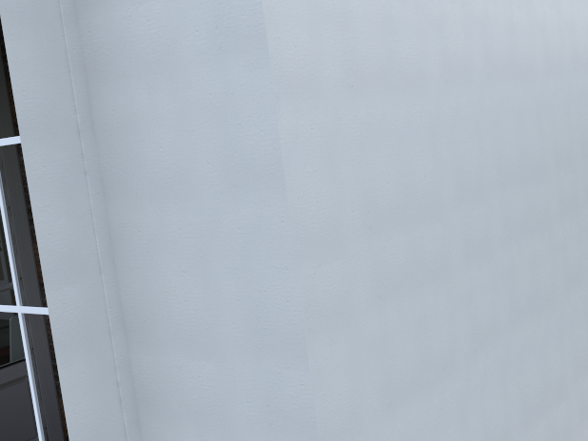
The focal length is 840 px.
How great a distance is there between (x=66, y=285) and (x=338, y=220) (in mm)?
812

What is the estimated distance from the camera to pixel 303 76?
2200 mm

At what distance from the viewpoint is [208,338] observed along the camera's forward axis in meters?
2.39

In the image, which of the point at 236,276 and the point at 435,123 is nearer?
the point at 236,276

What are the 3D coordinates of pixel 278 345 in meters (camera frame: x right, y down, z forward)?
(-0.04, 0.33, 2.24)

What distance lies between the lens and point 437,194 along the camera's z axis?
2.76 metres

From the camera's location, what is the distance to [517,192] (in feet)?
10.8

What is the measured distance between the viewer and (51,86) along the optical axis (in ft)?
7.91

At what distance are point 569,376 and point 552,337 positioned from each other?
0.86ft

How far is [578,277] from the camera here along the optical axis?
3788 mm

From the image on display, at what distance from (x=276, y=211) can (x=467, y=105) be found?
3.61 ft

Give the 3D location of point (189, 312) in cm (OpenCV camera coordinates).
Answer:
(-30, 26, 241)

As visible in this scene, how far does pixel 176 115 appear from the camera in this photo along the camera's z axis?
91.1 inches

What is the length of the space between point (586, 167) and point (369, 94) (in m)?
1.87

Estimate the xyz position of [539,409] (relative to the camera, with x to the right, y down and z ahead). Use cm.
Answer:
(98, 76, 339)

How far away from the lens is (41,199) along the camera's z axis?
7.79 ft

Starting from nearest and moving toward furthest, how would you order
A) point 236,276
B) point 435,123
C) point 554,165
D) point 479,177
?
point 236,276 → point 435,123 → point 479,177 → point 554,165

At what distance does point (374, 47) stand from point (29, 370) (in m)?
1.53

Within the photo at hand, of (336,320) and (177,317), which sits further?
(177,317)

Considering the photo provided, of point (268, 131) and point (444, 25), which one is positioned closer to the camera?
point (268, 131)

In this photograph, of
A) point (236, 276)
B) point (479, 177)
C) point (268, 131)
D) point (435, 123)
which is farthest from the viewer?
point (479, 177)

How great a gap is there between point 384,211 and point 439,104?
508mm

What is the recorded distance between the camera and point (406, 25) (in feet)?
8.65
